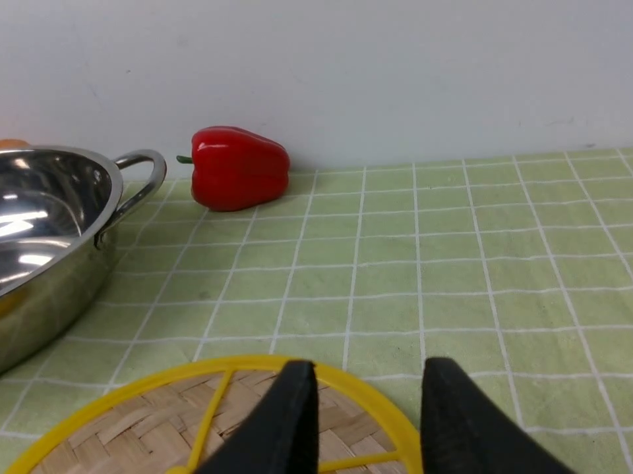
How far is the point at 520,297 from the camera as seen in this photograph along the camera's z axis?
35.3 centimetres

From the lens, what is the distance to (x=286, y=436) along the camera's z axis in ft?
0.27

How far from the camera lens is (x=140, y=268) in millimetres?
442

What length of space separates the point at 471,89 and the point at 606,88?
0.368ft

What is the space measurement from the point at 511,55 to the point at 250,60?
222 mm

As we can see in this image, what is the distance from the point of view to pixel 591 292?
34.7cm

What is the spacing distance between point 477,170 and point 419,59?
0.11 m

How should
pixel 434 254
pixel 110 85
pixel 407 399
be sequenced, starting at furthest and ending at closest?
pixel 110 85 → pixel 434 254 → pixel 407 399

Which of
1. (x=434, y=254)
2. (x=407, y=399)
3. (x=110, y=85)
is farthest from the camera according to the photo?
(x=110, y=85)

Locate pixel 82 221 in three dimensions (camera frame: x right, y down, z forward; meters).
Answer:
(-0.182, -0.012, 0.473)

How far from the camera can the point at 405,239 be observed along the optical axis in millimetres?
429

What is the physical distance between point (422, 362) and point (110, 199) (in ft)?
0.71

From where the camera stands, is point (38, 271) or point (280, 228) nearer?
point (38, 271)

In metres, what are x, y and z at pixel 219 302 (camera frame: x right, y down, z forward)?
(-0.063, 0.043, 0.390)

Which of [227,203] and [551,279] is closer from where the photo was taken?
[551,279]

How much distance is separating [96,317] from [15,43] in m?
0.29

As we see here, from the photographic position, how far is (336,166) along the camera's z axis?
0.57 meters

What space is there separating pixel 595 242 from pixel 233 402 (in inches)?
10.21

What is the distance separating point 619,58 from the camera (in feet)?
1.60

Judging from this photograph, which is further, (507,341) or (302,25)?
(302,25)

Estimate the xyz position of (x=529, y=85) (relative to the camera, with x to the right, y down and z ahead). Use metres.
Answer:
(0.183, -0.130, 0.510)

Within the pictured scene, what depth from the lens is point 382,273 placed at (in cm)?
39.5

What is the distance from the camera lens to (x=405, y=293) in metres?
0.37
